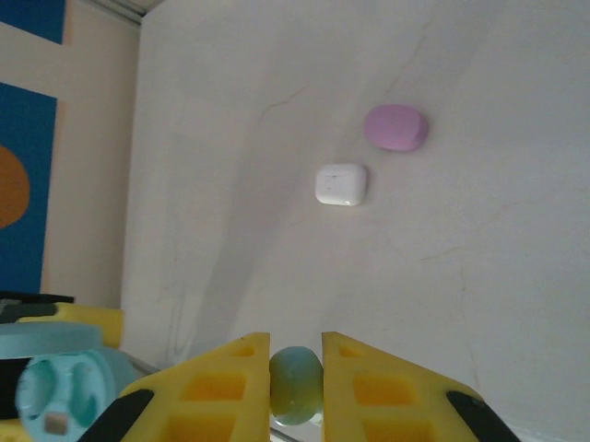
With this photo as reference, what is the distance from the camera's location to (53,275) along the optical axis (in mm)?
700

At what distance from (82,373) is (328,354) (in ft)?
0.40

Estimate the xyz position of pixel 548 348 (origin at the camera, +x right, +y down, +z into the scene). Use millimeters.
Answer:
(192, 96, 267)

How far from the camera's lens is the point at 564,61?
0.28 metres

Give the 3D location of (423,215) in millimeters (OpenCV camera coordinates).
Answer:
(123, -4, 338)

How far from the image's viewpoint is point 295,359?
0.08 m

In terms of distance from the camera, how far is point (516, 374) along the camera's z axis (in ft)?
0.92

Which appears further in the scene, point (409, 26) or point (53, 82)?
point (53, 82)

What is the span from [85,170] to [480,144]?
734 mm

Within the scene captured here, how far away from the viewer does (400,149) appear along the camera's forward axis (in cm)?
34.1

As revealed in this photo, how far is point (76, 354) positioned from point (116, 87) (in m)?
0.79

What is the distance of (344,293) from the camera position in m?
0.39

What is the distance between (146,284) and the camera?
0.67m

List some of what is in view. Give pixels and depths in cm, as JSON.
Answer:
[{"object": "white case", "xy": [341, 184], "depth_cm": 37.7}, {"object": "pink case", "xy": [395, 127], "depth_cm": 33.6}]

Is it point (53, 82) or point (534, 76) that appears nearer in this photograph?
point (534, 76)

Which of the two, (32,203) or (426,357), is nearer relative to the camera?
(426,357)

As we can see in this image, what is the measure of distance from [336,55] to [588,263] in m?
0.32

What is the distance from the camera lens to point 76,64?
732mm
